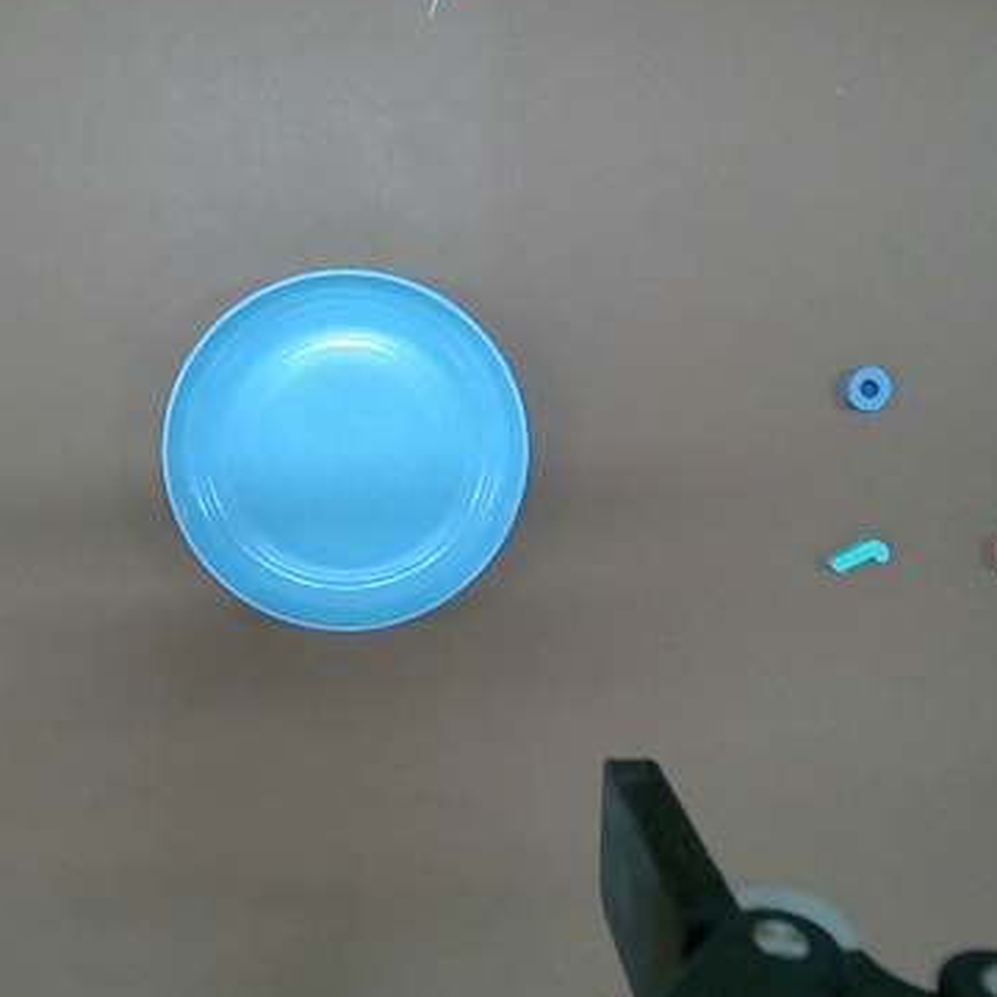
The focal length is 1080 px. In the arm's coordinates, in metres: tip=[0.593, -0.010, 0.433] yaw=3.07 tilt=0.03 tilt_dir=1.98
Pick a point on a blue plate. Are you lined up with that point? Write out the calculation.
Blue plate: pixel (344, 422)
Where the gripper would land: (327, 397)
Gap right in the picture ≈ 0.010 m
Gap up in the picture ≈ -0.014 m
Picture right, in the arm's axes = (cos(yaw), sin(yaw)) = (cos(3.07), sin(3.07)) = (-0.997, 0.072)
Picture up, in the arm's axes = (-sin(yaw), cos(yaw)) = (-0.072, -0.997)
Move = gap right * picture right + gap up * picture up = 0.010 * (-0.997, 0.072) + (-0.014) * (-0.072, -0.997) = (-0.009, 0.015) m
Target = tip + move = (0.593, -0.010) + (-0.009, 0.015) = (0.584, 0.005) m
Length of the move = sqrt((-0.009)^2 + 0.015^2) = 0.017 m
Lined up (within 0.02 m)? 0.017 < 0.02, so yes
